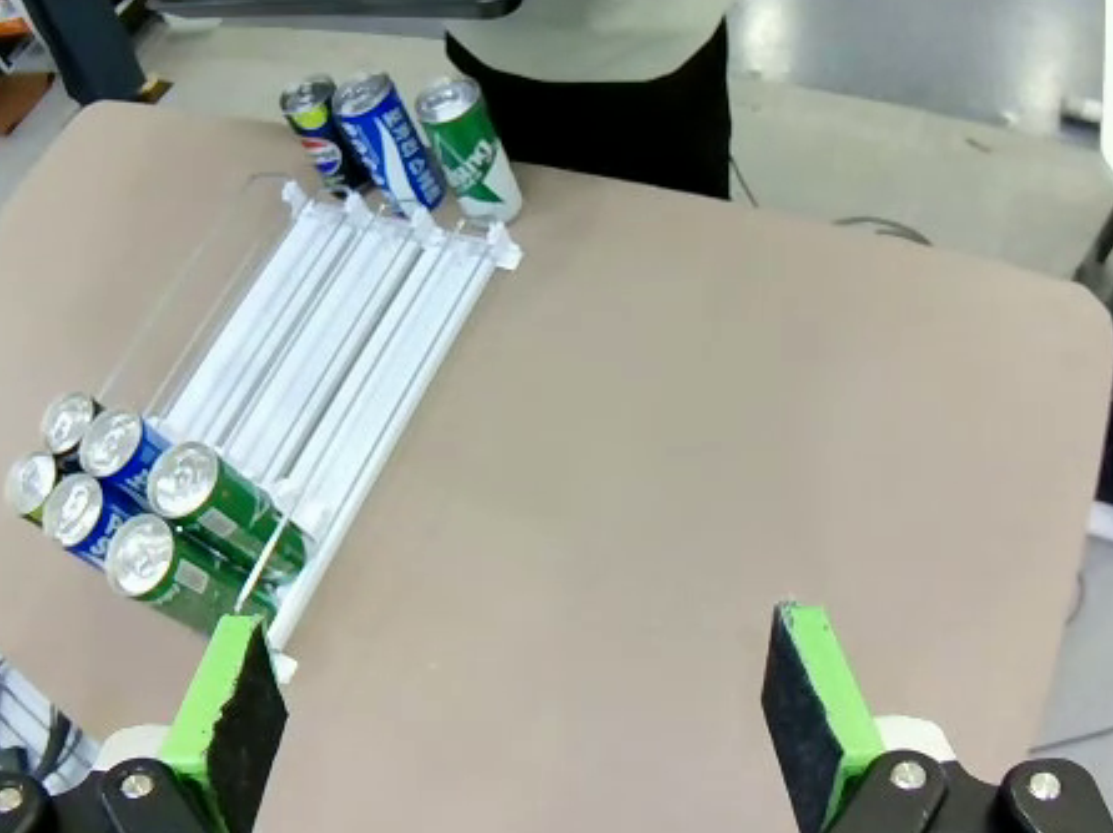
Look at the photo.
**Question:** Could a parallel gripper set to 0.99 in close around the green aluminium can near <455, 115>?
A: No
B: Yes
**Answer:** A

**Question:** Could you estimate how far the green aluminium can near <455, 115> is from the camera?
A: 26 in
B: 41 in
**Answer:** A

